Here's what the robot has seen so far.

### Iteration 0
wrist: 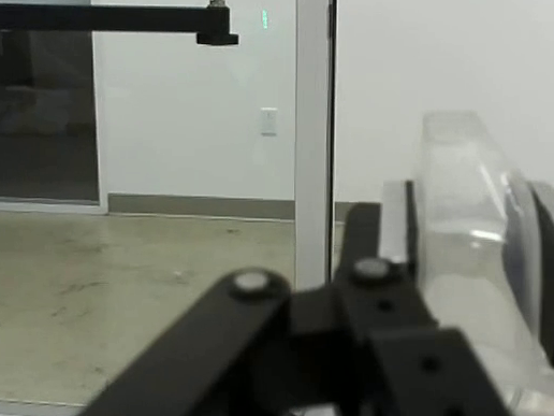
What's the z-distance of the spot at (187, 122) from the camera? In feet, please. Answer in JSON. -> {"answer_ft": 10.8}
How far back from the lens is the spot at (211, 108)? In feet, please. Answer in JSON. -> {"answer_ft": 10.6}

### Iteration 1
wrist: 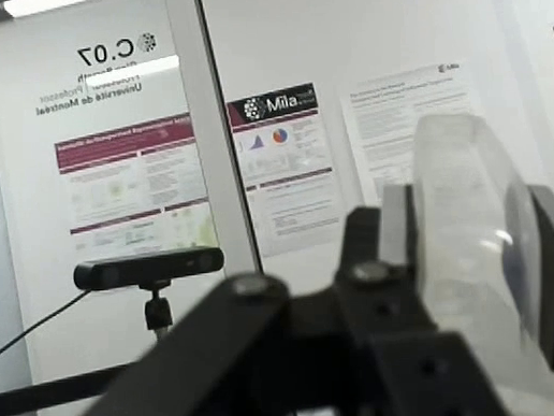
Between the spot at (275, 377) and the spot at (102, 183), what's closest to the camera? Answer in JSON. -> {"answer": "spot at (275, 377)"}
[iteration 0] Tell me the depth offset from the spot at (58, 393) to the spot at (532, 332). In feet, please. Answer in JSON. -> {"answer_ft": -6.7}
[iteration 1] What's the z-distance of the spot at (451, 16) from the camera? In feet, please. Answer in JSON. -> {"answer_ft": 10.3}
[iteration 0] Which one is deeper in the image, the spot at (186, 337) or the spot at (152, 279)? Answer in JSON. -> {"answer": "spot at (152, 279)"}
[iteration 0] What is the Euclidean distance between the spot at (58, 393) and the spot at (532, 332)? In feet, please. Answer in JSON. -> {"answer_ft": 7.2}
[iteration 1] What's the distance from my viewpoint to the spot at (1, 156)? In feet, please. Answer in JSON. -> {"answer_ft": 10.2}
